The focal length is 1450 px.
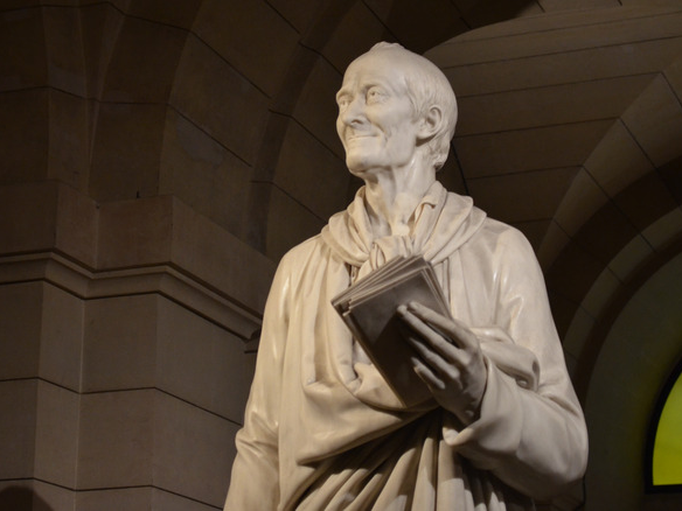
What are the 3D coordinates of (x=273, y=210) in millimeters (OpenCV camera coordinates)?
(-347, -232, 7473)

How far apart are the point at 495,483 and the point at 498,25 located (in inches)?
246

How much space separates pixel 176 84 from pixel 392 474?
364 centimetres

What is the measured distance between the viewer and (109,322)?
6377 millimetres

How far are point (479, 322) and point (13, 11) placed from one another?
3800mm

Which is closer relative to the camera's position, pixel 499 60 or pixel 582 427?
pixel 582 427

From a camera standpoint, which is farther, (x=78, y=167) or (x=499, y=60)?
(x=499, y=60)

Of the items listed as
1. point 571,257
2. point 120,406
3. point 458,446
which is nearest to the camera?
point 458,446

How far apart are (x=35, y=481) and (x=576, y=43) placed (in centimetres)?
522

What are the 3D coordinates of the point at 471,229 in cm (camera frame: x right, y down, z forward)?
(34, -7, 377)

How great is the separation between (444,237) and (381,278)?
568 millimetres

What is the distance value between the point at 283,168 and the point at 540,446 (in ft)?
14.4

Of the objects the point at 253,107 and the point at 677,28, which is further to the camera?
the point at 677,28

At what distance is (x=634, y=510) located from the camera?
12724mm

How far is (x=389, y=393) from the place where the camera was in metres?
3.39

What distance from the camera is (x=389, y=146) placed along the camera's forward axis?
3770mm

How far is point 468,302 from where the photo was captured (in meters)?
3.63

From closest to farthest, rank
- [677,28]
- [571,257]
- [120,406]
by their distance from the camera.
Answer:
[120,406]
[677,28]
[571,257]

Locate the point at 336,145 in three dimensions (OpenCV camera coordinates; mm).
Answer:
(-23, -622, 8157)

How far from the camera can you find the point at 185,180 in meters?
6.77

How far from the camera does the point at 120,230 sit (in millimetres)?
6503

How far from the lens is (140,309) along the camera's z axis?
6375 mm

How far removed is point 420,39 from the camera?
834cm
